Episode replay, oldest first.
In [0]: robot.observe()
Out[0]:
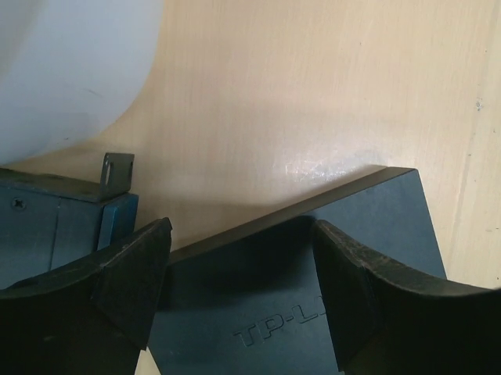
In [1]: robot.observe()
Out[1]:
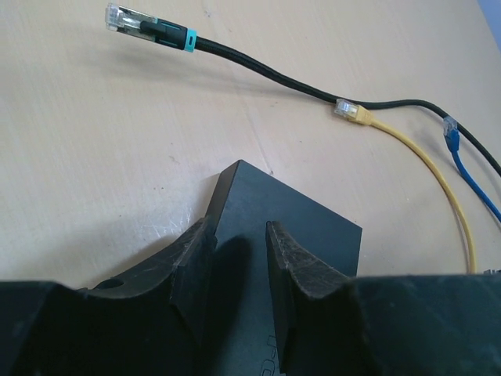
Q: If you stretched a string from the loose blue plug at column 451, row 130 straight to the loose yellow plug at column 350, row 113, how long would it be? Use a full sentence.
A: Taking depth into account, the loose blue plug at column 451, row 130 and the loose yellow plug at column 350, row 113 are 13.5 centimetres apart.
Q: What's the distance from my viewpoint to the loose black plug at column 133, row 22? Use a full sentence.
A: The image puts the loose black plug at column 133, row 22 at a depth of 14.6 centimetres.
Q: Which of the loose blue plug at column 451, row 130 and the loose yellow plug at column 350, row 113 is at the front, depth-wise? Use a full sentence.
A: In this photo, of the loose blue plug at column 451, row 130 and the loose yellow plug at column 350, row 113, the one closer to the camera is the loose yellow plug.
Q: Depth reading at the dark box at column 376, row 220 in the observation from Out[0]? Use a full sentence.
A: The dark box at column 376, row 220 in the observation from Out[0] is at a depth of 14.8 centimetres.
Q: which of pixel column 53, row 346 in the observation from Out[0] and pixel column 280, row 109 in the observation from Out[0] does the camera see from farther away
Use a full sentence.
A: Out of pixel column 53, row 346 in the observation from Out[0] and pixel column 280, row 109 in the observation from Out[0], the one further from the camera is pixel column 280, row 109 in the observation from Out[0].
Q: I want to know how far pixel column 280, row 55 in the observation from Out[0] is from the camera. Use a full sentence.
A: Looking through the camera, pixel column 280, row 55 in the observation from Out[0] is about 15.9 centimetres away.
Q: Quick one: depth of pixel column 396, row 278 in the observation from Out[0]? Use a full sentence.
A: Pixel column 396, row 278 in the observation from Out[0] lies at roughly 7.6 centimetres from the camera.
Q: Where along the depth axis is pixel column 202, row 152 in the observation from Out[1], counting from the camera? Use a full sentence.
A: Pixel column 202, row 152 in the observation from Out[1] lies at roughly 17.8 centimetres from the camera.
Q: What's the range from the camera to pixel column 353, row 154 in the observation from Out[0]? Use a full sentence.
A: Looking through the camera, pixel column 353, row 154 in the observation from Out[0] is about 17.1 centimetres away.
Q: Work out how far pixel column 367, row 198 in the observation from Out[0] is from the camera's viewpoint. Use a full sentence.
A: From the look of it, pixel column 367, row 198 in the observation from Out[0] is 14.6 centimetres from the camera.
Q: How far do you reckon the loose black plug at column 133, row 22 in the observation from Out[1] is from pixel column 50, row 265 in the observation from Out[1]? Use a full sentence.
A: distance from the loose black plug at column 133, row 22 in the observation from Out[1] to pixel column 50, row 265 in the observation from Out[1] is roughly 11.7 centimetres
